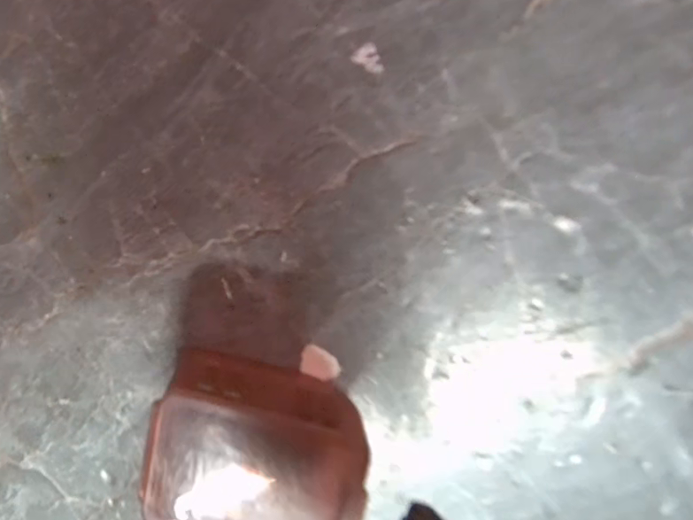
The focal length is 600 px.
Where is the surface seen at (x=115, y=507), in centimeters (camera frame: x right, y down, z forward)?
(-5.5, 5.5, 13.7)

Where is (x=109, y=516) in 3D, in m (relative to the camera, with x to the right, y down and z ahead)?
(-0.056, 0.057, 0.138)

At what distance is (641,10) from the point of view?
0.385 ft

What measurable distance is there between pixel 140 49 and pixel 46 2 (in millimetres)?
22

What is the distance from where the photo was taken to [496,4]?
0.378ft

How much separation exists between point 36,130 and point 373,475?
100 mm

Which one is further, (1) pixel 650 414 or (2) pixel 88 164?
(1) pixel 650 414

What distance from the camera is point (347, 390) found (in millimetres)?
133

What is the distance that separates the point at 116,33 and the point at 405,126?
0.059 meters

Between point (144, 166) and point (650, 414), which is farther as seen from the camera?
point (650, 414)

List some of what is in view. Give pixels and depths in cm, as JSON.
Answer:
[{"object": "containers", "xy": [242, 519], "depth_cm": 11.0}]

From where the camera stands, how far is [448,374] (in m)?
0.134

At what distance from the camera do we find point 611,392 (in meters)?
0.136

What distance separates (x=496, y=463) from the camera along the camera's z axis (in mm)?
140

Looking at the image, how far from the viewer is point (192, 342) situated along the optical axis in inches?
5.03

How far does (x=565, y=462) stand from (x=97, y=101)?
0.117 meters

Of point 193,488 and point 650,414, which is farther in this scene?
point 650,414

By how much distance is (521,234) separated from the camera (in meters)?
0.127
